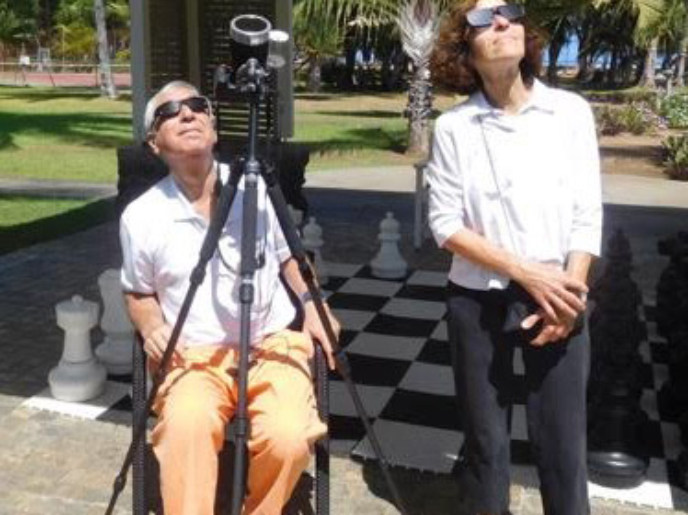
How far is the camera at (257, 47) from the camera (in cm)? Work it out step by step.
Endpoints: (236, 15), (236, 88)
Real size ≈ 21.0 cm
Apparent size = 88 - 15 = 73 px
Focal length ≈ 900 px
Depth = focal length · real size / apparent size = 900 · 21.0 / 73 = 258.9 cm
